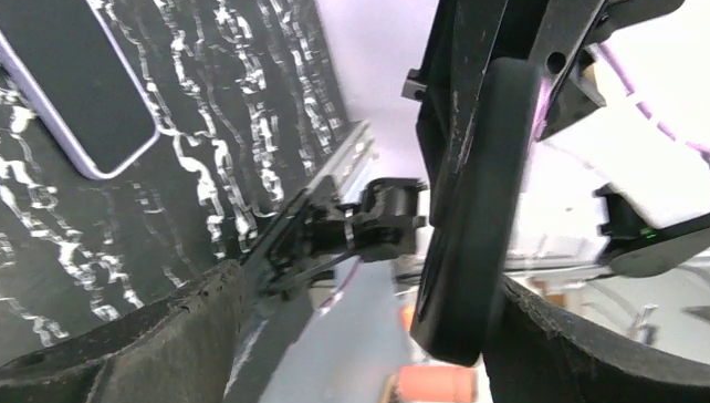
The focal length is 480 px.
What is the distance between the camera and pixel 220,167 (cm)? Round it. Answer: Pixel 220,167 is at a depth of 45cm.
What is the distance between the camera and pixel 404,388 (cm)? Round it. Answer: Pixel 404,388 is at a depth of 85cm.
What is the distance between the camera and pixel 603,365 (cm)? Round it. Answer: Pixel 603,365 is at a depth of 7cm.
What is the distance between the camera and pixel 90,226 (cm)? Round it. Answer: Pixel 90,226 is at a depth of 32cm.
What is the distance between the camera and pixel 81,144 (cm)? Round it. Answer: Pixel 81,144 is at a depth of 31cm.
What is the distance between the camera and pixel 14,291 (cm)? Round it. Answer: Pixel 14,291 is at a depth of 27cm.
